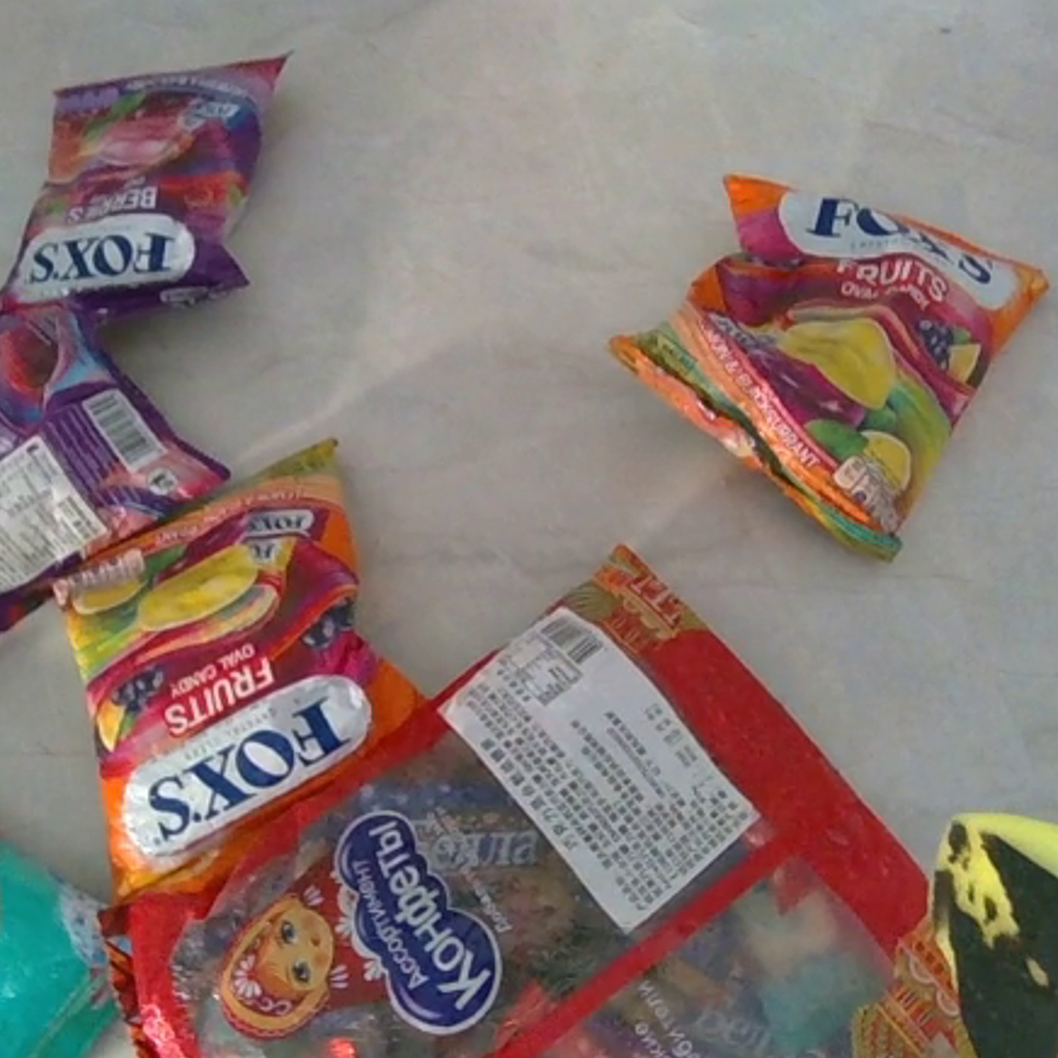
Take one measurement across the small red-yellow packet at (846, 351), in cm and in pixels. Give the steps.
True span ≈ 11.1 cm
Endpoints: (707, 272), (960, 416)
Apparent span = √((960 - 707)² + (416 - 272)²) = 291 px
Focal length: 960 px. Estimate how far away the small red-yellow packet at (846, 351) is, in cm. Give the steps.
Distance = focal length · true span / apparent span = 960 · 11.1 / 291 = 36.6 cm
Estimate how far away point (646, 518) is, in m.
0.384
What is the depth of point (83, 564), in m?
0.399
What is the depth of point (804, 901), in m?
0.287
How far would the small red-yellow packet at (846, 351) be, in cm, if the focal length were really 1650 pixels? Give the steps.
Distance = focal length · true span / apparent span = 1650 · 11.1 / 291 = 62.9 cm
